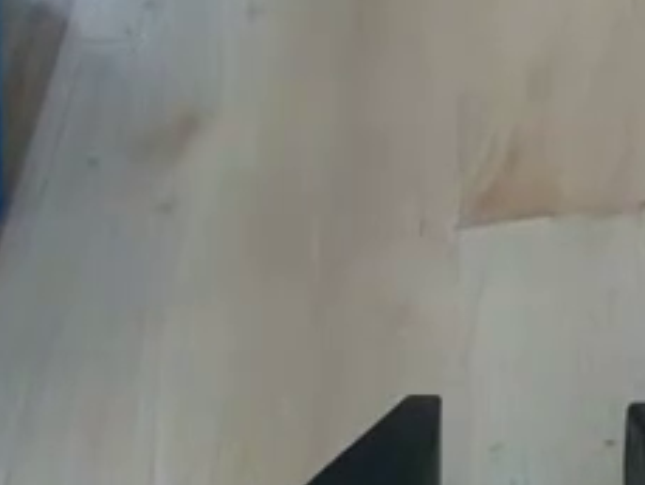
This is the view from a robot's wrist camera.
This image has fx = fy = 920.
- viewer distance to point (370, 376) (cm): 14
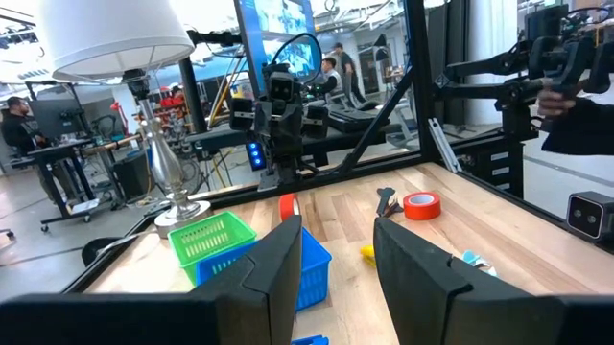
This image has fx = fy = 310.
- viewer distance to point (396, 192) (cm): 57
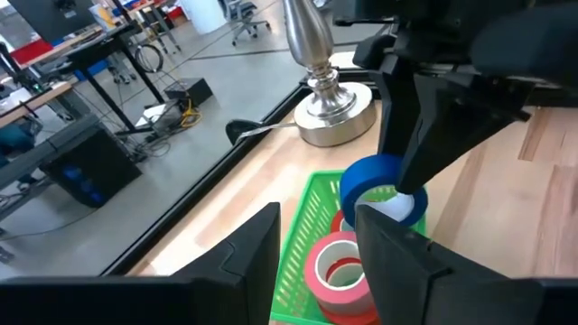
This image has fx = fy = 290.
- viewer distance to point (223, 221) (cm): 40
